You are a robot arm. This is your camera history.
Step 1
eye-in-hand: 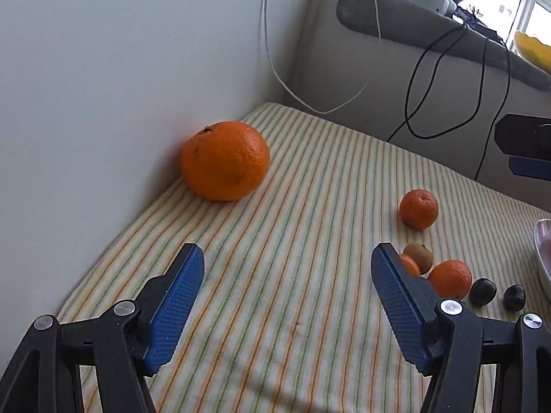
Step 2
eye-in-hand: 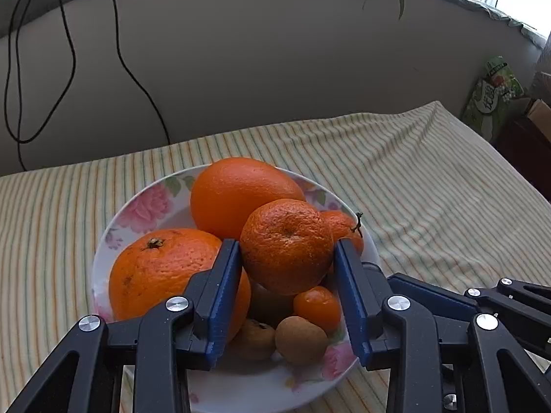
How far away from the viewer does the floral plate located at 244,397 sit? Depth: 4 inches.
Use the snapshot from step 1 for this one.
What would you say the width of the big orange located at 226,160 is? Maybe 3 inches.
